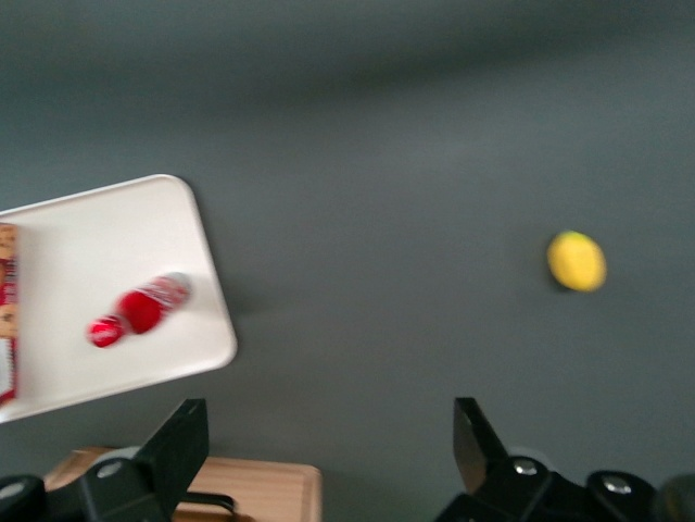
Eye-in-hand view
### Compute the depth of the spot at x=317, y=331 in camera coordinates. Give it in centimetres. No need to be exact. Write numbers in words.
fifty-nine centimetres

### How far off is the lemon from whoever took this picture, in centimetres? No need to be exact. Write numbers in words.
fifty-seven centimetres

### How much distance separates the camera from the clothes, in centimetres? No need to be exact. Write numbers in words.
not found

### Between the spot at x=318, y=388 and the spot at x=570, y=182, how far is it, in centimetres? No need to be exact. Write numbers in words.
forty-seven centimetres

